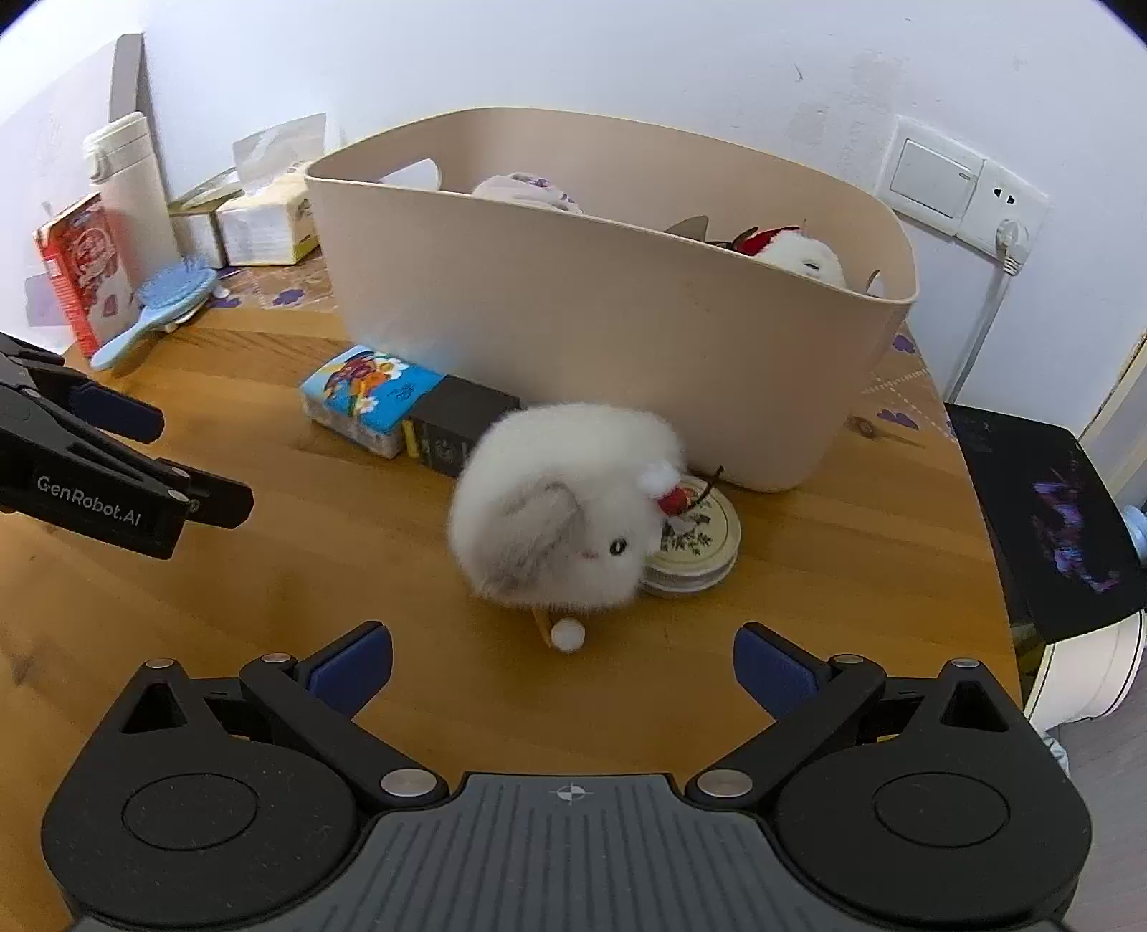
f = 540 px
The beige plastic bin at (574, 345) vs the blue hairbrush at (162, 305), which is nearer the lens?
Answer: beige plastic bin
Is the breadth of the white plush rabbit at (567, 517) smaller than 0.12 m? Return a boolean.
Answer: true
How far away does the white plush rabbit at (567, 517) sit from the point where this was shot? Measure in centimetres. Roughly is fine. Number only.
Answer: 16
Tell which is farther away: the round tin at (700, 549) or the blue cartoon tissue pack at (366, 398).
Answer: blue cartoon tissue pack
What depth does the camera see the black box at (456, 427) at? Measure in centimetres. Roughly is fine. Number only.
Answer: 22
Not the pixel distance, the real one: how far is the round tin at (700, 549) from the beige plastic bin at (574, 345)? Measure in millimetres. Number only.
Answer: 94
